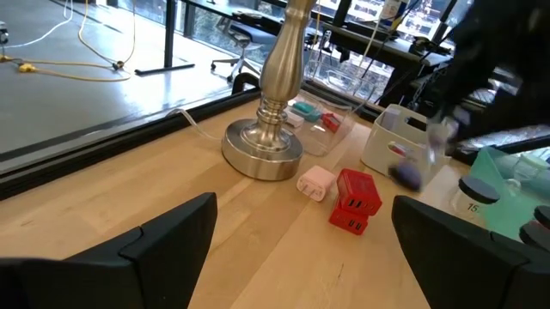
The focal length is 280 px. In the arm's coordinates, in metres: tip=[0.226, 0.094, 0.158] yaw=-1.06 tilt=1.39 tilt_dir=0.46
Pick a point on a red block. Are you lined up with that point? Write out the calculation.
Red block: pixel (362, 202)
Going straight down, the gripper lands: below the picture
Error right in the picture ≈ 0.130 m
Error up in the picture ≈ 0.183 m
Picture right, in the arm's axes = (cos(yaw), sin(yaw)) = (cos(-1.06), sin(-1.06)) = (0.489, -0.872)
Picture up, in the arm's axes = (-sin(yaw), cos(yaw)) = (0.872, 0.489)
Move = error right * picture right + error up * picture up = 0.130 * (0.489, -0.872) + 0.183 * (0.872, 0.489) = (0.223, -0.024) m
New position = tip + move = (0.226, 0.094) + (0.223, -0.024) = (0.449, 0.070) m
Length of the move = sqrt(0.223^2 + (-0.024)^2) = 0.224 m
Lined up (within 0.02 m)? 0.224 >= 0.02, so no
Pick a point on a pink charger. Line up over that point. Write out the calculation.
Pink charger: pixel (315, 181)
Going straight down, the gripper lands: below the picture
Error right in the picture ≈ 0.084 m
Error up in the picture ≈ 0.238 m
Picture right, in the arm's axes = (cos(yaw), sin(yaw)) = (cos(-1.06), sin(-1.06)) = (0.489, -0.872)
Picture up, in the arm's axes = (-sin(yaw), cos(yaw)) = (0.872, 0.489)
Move = error right * picture right + error up * picture up = 0.084 * (0.489, -0.872) + 0.238 * (0.872, 0.489) = (0.249, 0.043) m
New position = tip + move = (0.226, 0.094) + (0.249, 0.043) = (0.475, 0.137) m
Length of the move = sqrt(0.249^2 + 0.043^2) = 0.253 m
Already lined up (within 0.02 m)? 0.253 >= 0.02, so no
